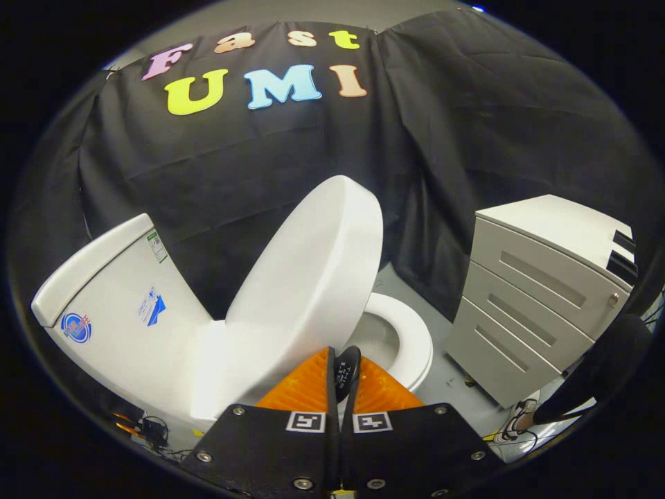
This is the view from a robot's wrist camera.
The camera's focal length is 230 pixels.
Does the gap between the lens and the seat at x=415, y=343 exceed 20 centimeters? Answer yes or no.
Yes.

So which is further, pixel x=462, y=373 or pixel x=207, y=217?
Pixel x=207, y=217.

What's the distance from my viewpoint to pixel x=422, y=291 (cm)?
Around 99.6 centimeters.

